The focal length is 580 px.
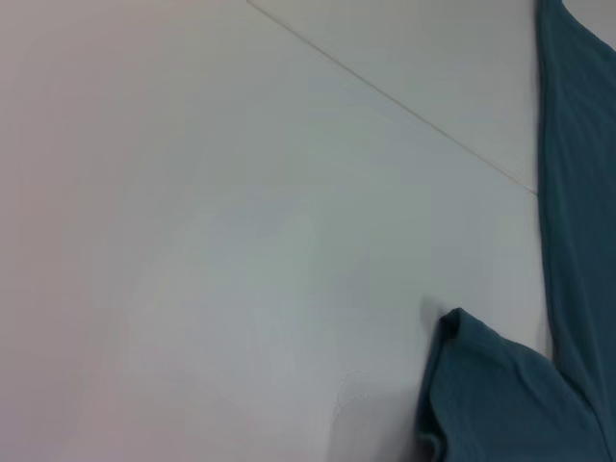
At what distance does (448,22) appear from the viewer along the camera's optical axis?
0.447 meters

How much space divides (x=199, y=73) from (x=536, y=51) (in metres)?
0.348

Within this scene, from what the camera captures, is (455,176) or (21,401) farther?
(455,176)

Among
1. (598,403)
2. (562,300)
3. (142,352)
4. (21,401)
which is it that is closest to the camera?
(21,401)

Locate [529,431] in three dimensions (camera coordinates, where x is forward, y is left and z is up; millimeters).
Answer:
(273, -105, -91)

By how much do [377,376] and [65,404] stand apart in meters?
0.122

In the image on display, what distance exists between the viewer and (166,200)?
0.233 meters

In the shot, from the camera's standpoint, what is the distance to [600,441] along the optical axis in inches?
11.11

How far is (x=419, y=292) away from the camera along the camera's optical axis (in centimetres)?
28.2

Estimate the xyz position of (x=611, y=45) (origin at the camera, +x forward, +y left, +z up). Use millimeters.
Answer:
(617, -323, 198)

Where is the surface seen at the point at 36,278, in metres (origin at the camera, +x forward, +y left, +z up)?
(0.191, 0.086, -0.014)

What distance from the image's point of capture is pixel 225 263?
0.232m

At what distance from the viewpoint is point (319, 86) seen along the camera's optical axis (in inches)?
12.72

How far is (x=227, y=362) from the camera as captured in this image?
21.1 centimetres

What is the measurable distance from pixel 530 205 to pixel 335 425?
0.733ft

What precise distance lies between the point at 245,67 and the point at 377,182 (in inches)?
3.53

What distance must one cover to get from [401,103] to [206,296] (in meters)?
0.198

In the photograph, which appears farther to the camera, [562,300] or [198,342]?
[562,300]

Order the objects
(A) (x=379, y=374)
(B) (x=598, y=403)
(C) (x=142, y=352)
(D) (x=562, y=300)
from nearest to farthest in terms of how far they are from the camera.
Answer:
(C) (x=142, y=352), (A) (x=379, y=374), (B) (x=598, y=403), (D) (x=562, y=300)

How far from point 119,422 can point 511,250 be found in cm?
24.2

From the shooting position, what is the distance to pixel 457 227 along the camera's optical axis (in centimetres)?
32.5

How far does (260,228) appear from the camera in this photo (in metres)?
0.250

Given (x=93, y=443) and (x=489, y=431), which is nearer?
(x=93, y=443)
